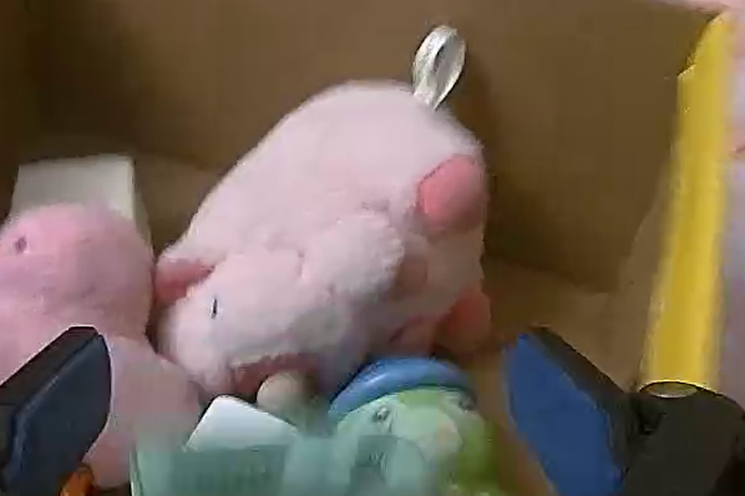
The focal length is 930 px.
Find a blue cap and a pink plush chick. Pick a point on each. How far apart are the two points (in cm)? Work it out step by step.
Blue cap: at (403, 373), depth: about 23.9 cm
Pink plush chick: at (64, 266), depth: about 23.3 cm
Gap in the image plane: about 9.3 cm
Depth gap = 23.9 - 23.3 = 0.6 cm
Distance = sqrt(gap in the image plane^2 + depth gap^2) = sqrt(9.3^2 + 0.6^2) = 9.3 cm
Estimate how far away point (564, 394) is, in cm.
10.9
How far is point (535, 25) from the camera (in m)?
0.265
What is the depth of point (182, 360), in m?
0.245
